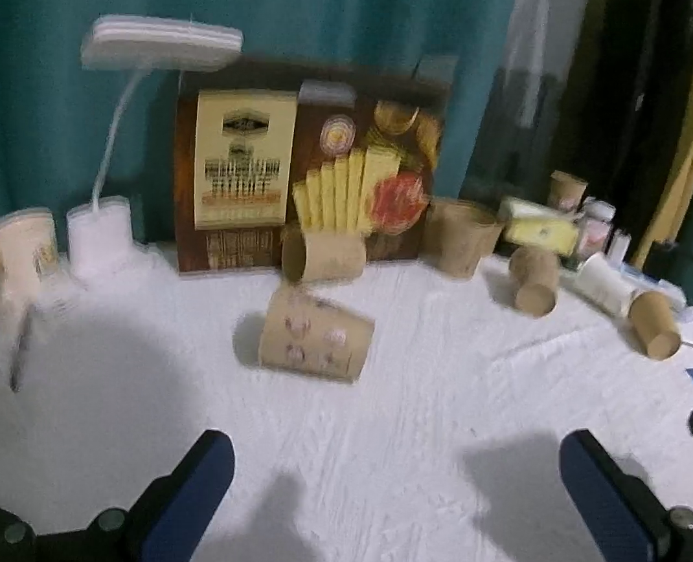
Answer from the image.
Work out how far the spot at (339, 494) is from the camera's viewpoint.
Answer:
0.232 meters
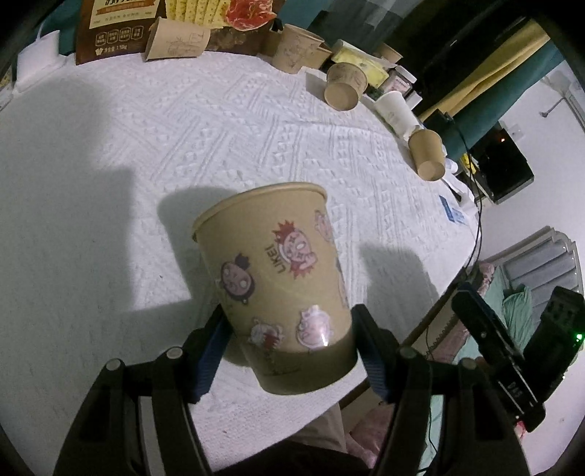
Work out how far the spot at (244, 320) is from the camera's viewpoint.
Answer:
0.086 meters
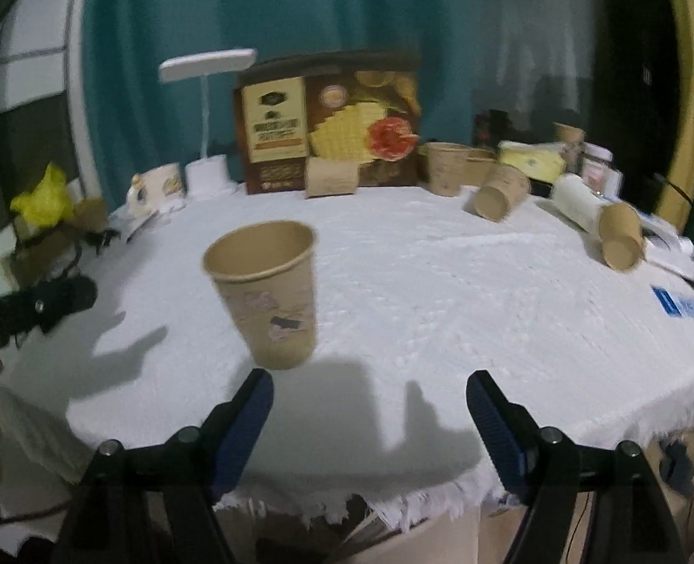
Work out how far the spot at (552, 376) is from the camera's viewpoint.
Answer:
0.171 meters
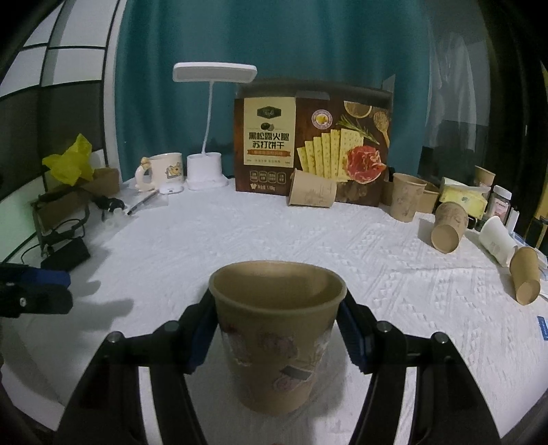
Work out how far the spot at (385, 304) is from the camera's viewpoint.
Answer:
0.191 meters
